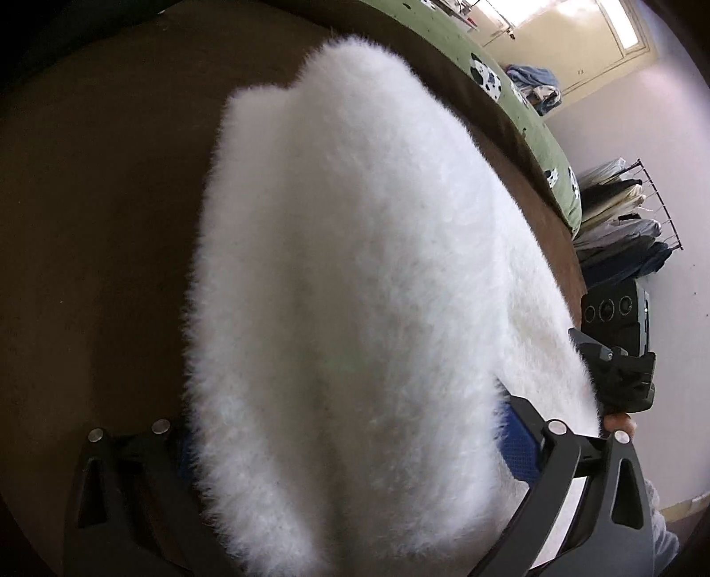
How far away from the viewer does the spot at pixel <565, 215> sit?
A) 36.7 cm B) 69.4 cm C) 131.5 cm D) 249.2 cm
B
Who's closer to the camera, the spot at pixel <471, 110> or the spot at pixel <147, 286>?
A) the spot at pixel <147, 286> B) the spot at pixel <471, 110>
A
What depth does the camera see the spot at pixel <509, 184> at?
A) 70.7 cm B) 43.3 cm C) 26.6 cm
B
which of the spot at pixel <181, 125> and the spot at pixel <496, 84> does the camera see from farther away
A) the spot at pixel <181, 125> B) the spot at pixel <496, 84>
B
How far from the spot at pixel <565, 215> is the spot at pixel <509, 184>?
A) 80.0 cm B) 49.4 cm C) 129.6 cm
B
How far away does the spot at pixel <462, 96> sit from the point where this was shot?
A) 37.7 cm B) 61.1 cm C) 23.3 cm
A
